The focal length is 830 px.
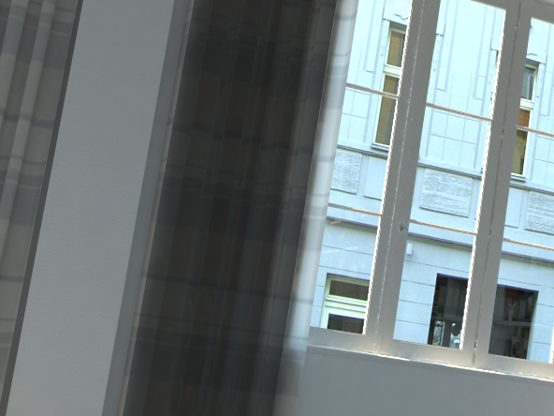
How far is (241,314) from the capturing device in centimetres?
375

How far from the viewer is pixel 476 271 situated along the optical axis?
420 cm

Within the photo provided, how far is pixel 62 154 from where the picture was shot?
352 cm

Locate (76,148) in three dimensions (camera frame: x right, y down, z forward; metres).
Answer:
(-0.84, -0.25, 3.54)

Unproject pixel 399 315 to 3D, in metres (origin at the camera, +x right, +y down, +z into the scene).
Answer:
(0.61, 0.53, 4.08)

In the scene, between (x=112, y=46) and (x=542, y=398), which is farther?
(x=542, y=398)

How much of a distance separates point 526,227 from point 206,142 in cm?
179

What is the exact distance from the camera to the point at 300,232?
12.3 feet

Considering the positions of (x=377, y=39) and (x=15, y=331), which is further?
(x=377, y=39)

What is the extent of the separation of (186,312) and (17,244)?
30.4 inches

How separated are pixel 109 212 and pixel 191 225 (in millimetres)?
346

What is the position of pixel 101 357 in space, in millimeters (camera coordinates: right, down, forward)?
(-732, 624, 3476)

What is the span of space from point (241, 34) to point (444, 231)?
141 cm

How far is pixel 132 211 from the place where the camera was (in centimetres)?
357

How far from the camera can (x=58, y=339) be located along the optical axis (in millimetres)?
3441

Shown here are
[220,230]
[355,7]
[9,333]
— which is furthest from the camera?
[355,7]

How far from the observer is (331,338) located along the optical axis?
3973 mm

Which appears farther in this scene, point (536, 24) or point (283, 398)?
point (536, 24)

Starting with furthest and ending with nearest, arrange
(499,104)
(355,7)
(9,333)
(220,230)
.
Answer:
(499,104) → (355,7) → (220,230) → (9,333)

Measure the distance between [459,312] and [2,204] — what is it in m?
2.24

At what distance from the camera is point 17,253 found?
349cm

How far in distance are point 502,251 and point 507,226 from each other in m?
0.14

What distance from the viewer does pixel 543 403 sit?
4125mm
